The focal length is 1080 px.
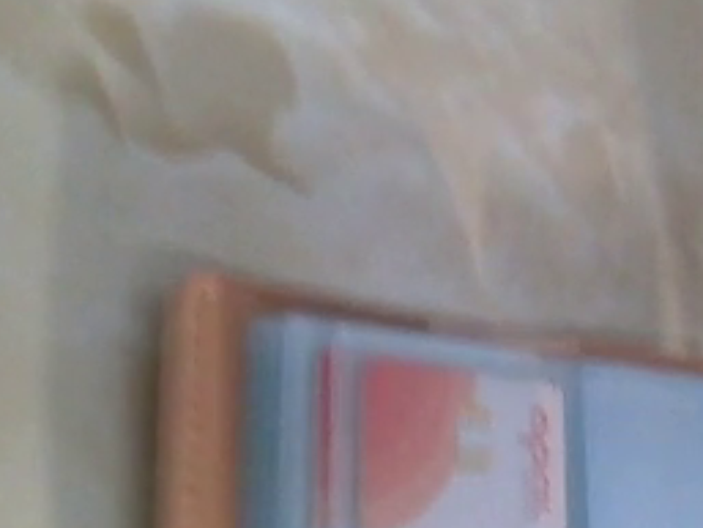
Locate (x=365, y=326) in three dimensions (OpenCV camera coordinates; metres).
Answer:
(0.002, 0.010, 0.173)

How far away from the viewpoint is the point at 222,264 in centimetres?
16.9

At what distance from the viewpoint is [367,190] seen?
195mm

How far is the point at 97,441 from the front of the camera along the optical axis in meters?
0.149

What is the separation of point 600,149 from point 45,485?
15.6 cm

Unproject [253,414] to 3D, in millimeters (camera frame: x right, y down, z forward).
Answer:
(-14, 22, 156)

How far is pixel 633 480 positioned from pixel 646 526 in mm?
10

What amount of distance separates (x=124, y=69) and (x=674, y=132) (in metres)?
0.164

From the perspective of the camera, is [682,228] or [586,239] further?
[682,228]

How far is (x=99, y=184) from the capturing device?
0.156m

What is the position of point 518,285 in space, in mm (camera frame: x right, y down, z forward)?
(35, 5, 221)

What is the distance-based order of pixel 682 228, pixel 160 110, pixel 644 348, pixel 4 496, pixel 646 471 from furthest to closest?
pixel 682 228 > pixel 644 348 > pixel 646 471 > pixel 160 110 > pixel 4 496

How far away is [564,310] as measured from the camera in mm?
231

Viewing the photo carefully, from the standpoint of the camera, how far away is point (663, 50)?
280 millimetres

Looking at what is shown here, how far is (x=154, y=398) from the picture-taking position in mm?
157

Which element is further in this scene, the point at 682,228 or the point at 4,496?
the point at 682,228

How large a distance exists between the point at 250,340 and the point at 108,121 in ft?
0.124

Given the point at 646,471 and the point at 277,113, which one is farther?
the point at 646,471

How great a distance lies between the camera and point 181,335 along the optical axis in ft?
0.503

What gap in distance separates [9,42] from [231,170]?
39 millimetres

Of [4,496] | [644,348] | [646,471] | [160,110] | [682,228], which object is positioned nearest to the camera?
[4,496]

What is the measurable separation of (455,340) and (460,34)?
0.068m

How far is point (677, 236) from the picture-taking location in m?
0.270
